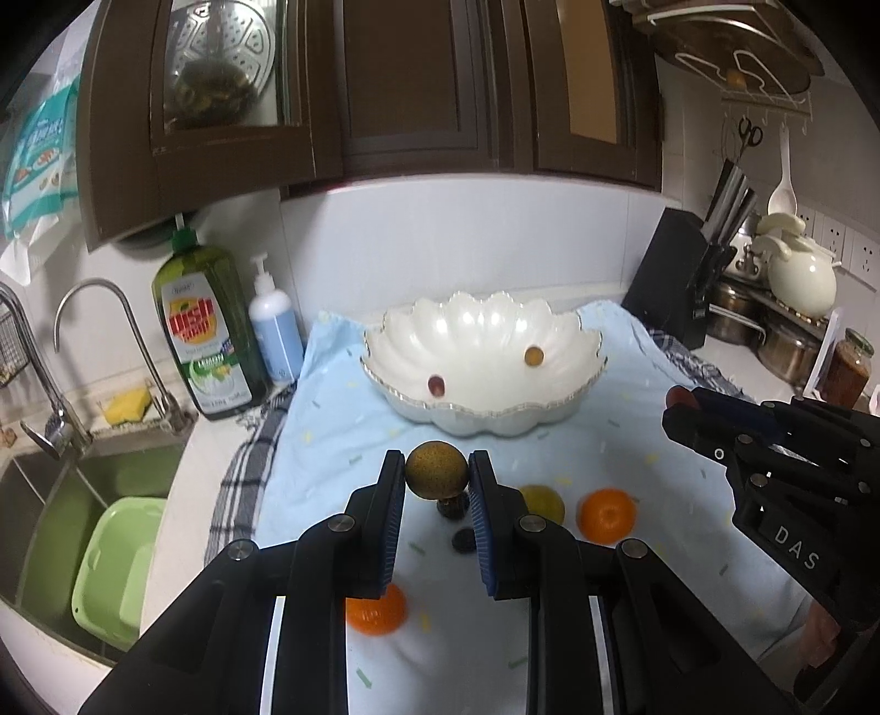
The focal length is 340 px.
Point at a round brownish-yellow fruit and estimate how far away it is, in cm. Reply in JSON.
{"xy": [435, 470], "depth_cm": 11.3}
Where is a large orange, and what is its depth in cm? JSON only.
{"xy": [606, 515], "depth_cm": 21.4}
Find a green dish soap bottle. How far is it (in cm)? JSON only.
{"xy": [197, 289], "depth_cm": 29.9}
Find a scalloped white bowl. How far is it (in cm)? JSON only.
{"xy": [468, 341], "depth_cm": 48.9}
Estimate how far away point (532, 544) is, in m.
0.07
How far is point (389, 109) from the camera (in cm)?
45.8
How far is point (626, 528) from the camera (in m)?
0.21
